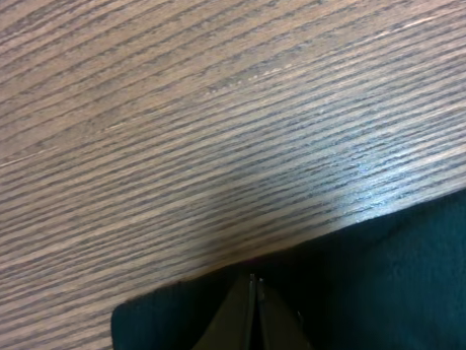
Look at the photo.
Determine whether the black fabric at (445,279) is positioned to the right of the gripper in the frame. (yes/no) Yes.
